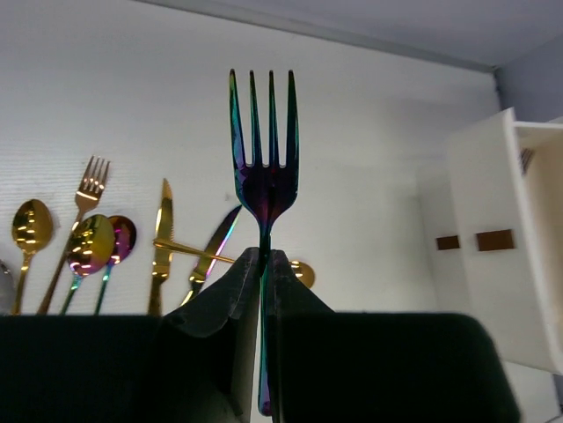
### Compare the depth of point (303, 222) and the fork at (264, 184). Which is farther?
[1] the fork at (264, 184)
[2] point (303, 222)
2

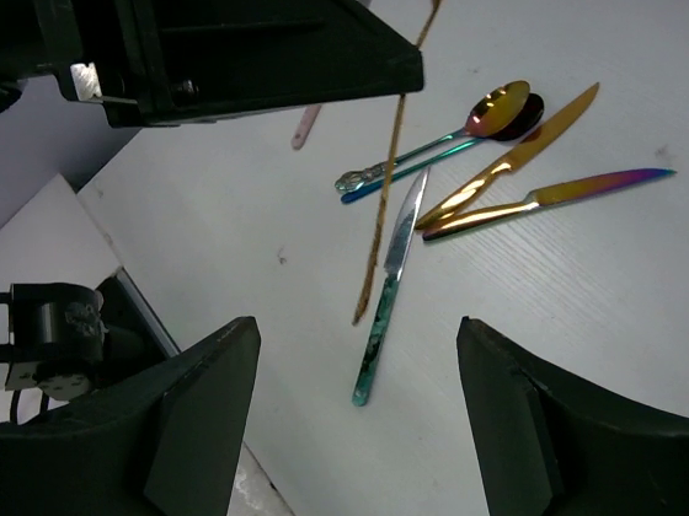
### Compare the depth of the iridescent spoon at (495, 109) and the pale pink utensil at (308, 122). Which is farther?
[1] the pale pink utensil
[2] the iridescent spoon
1

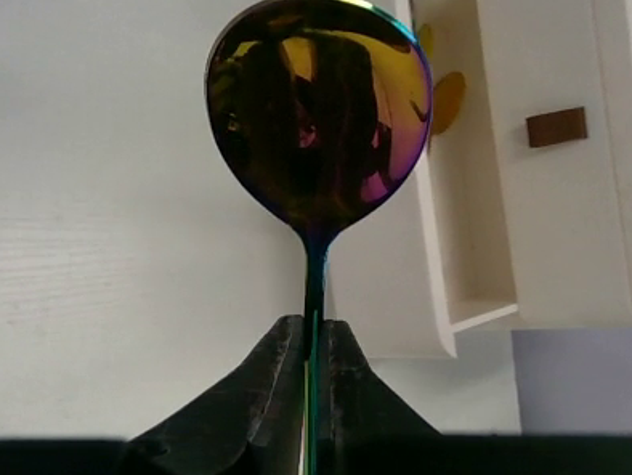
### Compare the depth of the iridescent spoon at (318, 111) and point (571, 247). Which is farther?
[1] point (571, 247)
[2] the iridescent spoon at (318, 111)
1

